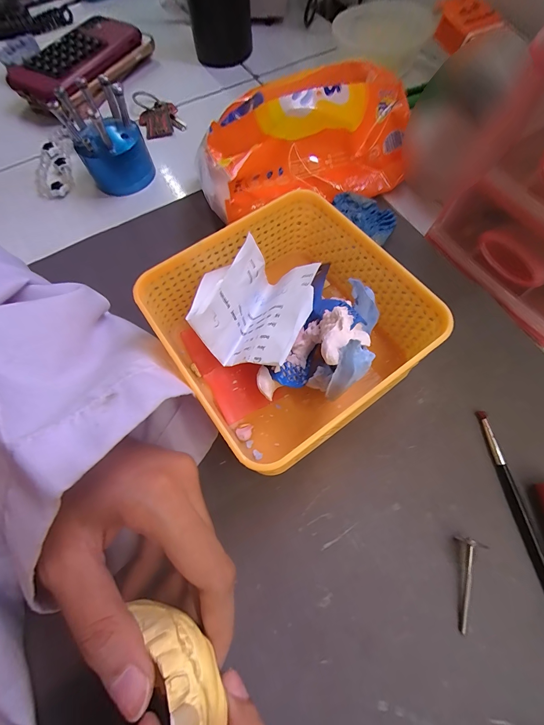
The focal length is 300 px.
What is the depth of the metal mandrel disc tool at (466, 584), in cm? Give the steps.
Edges: (459, 535), (464, 636)
Real span across the line of sight ≈ 5.2 cm
Span in the image = sqrt((464 - 459)^2 + (636 - 535)^2) = 101 px
Depth = focal length * real span / span in the image = 300 * 5.2 / 101 = 15.4 cm
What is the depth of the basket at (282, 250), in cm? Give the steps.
Edges: (215, 428), (415, 276)
Real span across the line of sight ≈ 15.5 cm
Span in the image = sqrt((415 - 215)^2 + (428 - 276)^2) = 251 px
Depth = focal length * real span / span in the image = 300 * 15.5 / 251 = 18.5 cm
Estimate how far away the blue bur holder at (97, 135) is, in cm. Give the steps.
Edges: (76, 79), (142, 189)
Real span across the line of sight ≈ 11.3 cm
Span in the image = sqrt((142 - 76)^2 + (189 - 79)^2) = 128 px
Depth = focal length * real span / span in the image = 300 * 11.3 / 128 = 26.5 cm
